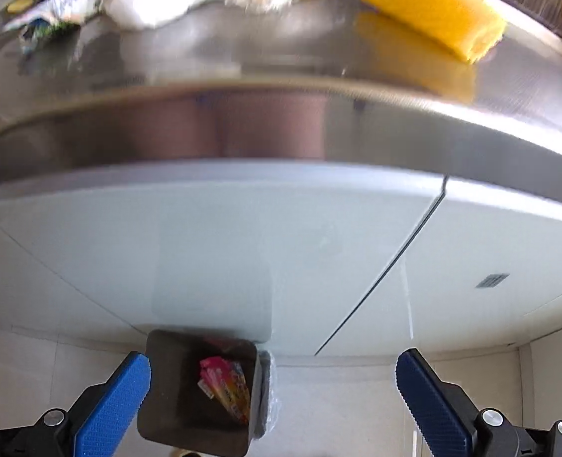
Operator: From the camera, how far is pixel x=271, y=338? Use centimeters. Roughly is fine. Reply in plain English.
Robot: Looking through the camera, pixel x=271, y=338 is about 53 cm away.
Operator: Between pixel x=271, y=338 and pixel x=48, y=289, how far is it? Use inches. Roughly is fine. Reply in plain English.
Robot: The direct distance between pixel x=48, y=289 and pixel x=271, y=338 works out to 15 in.
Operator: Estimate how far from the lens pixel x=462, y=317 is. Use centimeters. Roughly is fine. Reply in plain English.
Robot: The distance between the lens and pixel x=462, y=317 is 42 cm.
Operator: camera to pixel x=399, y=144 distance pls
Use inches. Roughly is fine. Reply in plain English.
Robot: Along the camera's viewing axis, pixel x=399, y=144 is 4 in out.
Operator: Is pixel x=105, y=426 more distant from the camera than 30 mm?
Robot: Yes.
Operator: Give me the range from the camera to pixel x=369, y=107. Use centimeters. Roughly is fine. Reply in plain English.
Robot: In camera coordinates, pixel x=369, y=107 has a depth of 10 cm.
